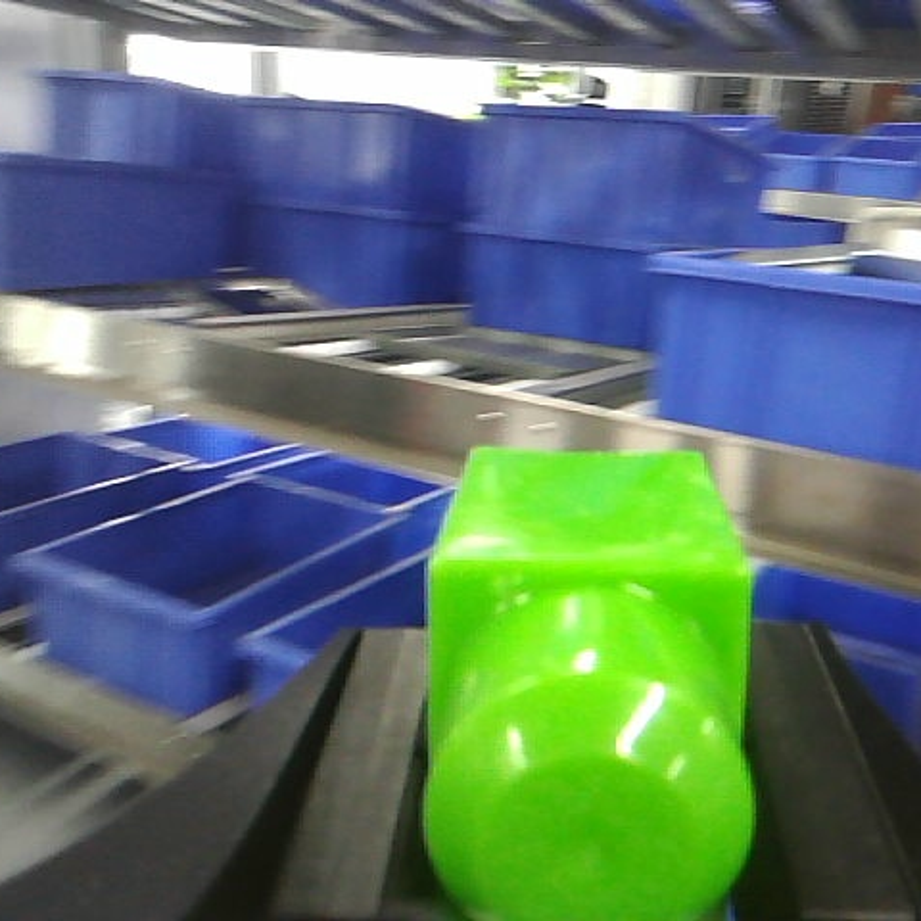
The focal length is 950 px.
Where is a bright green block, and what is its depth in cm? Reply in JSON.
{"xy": [591, 670], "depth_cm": 8.6}
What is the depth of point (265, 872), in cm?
7.9
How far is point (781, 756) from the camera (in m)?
0.093
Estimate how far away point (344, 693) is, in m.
0.107
